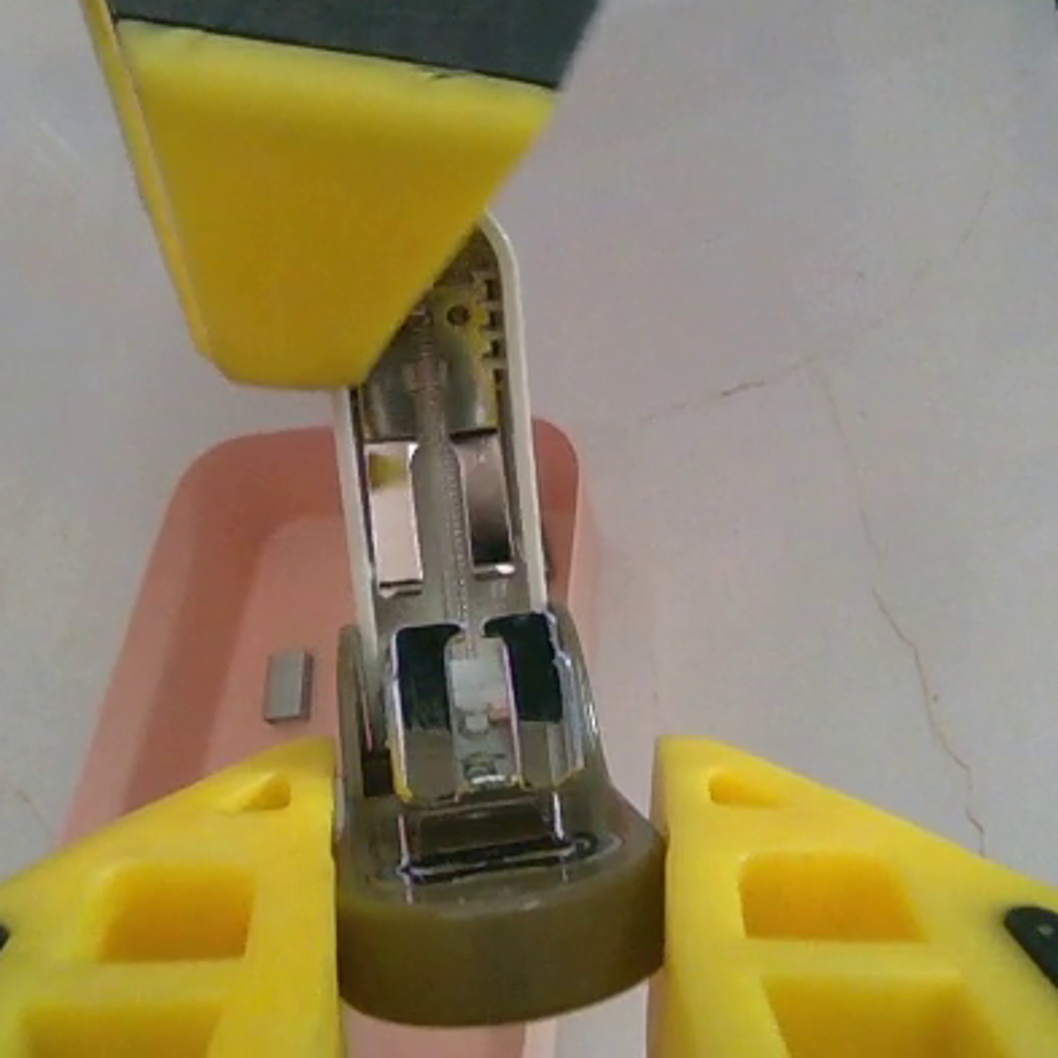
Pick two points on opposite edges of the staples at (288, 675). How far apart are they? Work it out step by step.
Actual span: about 2.0 cm
Edges: (285, 718), (291, 651)
Span in pixels = sqrt((291 - 285)^2 + (718 - 651)^2) = 67 px
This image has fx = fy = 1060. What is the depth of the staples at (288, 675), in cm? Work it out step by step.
Depth = focal length * actual span / span in pixels = 1060 * 2.0 / 67 = 31.6 cm
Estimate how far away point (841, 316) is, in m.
0.327
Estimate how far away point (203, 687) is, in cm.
32.0
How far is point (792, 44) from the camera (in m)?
0.398
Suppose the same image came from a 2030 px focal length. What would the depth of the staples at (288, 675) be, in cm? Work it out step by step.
Depth = focal length * actual span / span in pixels = 2030 * 2.0 / 67 = 60.6 cm
